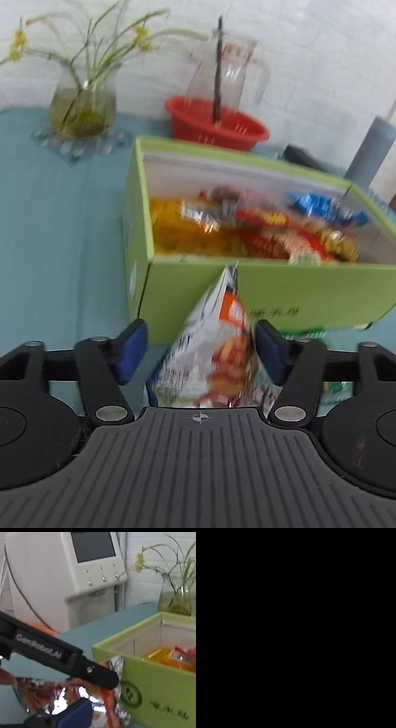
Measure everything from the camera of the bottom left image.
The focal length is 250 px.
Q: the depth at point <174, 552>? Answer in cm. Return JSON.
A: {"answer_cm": 69.2}
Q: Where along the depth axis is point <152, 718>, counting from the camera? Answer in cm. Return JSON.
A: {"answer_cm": 26.8}
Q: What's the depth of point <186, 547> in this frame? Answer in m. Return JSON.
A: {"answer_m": 0.664}
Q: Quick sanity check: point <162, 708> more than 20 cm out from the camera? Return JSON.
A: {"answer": true}
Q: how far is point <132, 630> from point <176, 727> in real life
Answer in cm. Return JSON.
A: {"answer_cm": 14.9}
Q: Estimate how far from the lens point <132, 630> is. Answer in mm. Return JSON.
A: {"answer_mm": 347}
